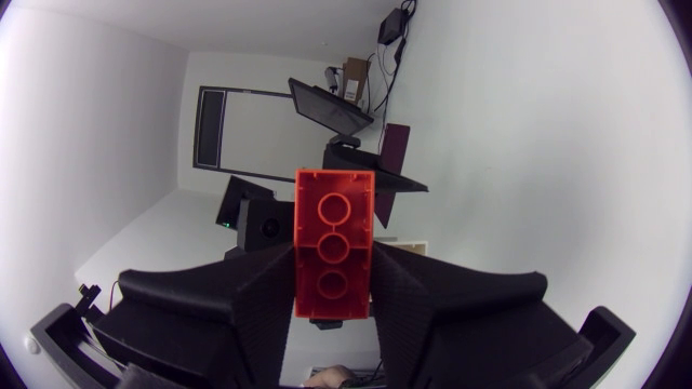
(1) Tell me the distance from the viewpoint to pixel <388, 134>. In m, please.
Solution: 0.917 m
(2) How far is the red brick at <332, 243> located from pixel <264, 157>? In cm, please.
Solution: 278.2 cm
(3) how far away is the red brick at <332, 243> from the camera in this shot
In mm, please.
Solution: 105 mm
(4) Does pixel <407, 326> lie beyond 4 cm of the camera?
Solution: Yes
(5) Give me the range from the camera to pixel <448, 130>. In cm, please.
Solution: 50.6 cm
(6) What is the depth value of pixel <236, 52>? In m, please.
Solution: 2.331 m
